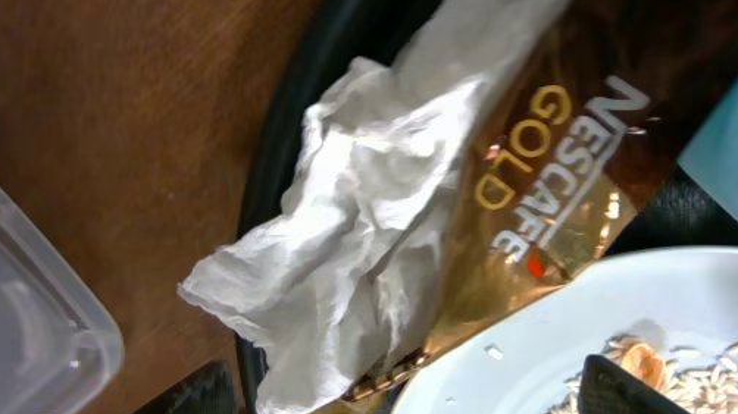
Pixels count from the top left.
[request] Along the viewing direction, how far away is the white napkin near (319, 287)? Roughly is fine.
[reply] ~0.13 m
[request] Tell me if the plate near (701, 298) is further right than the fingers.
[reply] Yes
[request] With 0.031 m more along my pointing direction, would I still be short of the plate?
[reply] Yes
